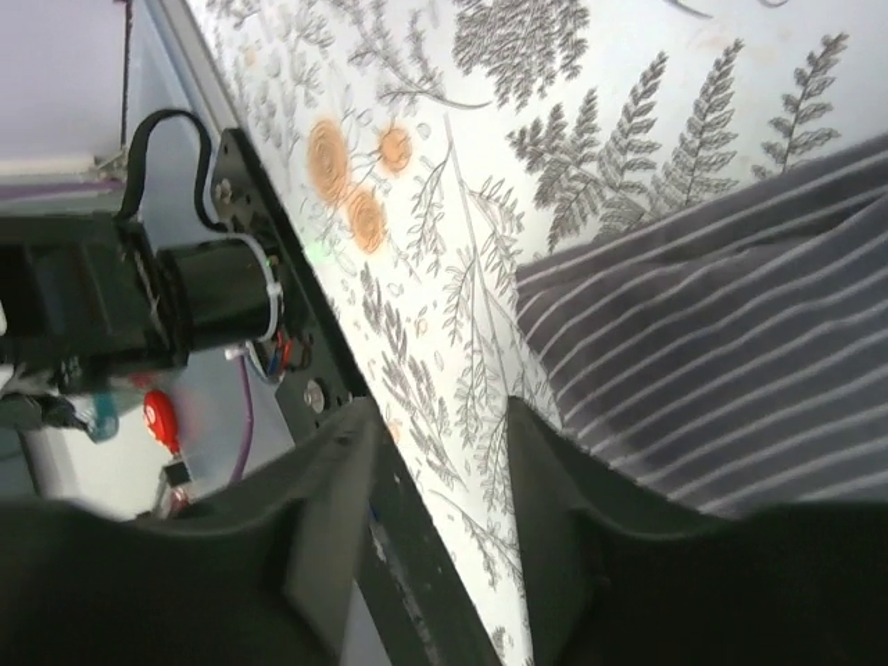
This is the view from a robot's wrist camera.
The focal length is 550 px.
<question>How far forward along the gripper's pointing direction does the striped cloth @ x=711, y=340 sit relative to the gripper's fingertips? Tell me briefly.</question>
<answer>Around 0.2 inches to go.</answer>
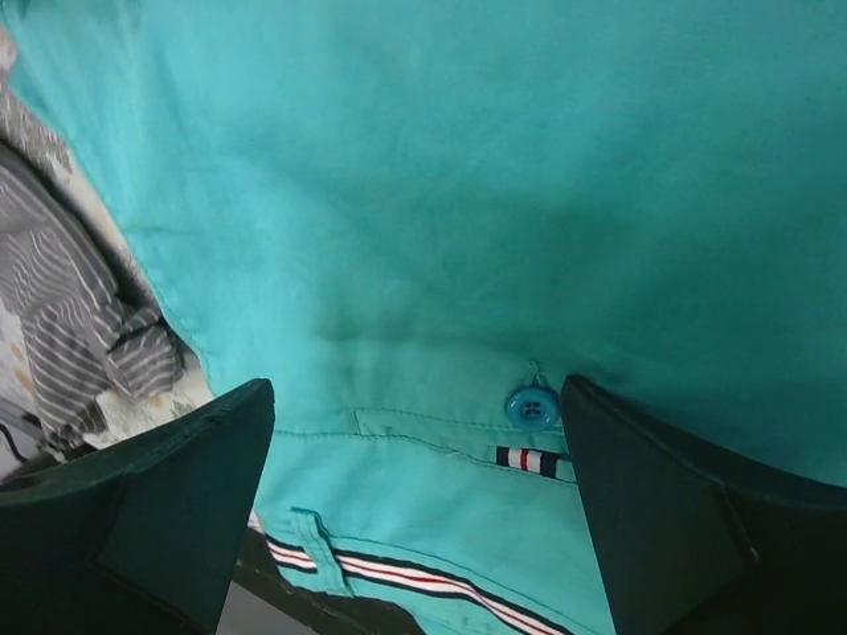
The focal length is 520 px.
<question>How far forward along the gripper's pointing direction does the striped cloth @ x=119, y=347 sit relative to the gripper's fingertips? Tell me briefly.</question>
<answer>Around 3.0 inches to go.</answer>
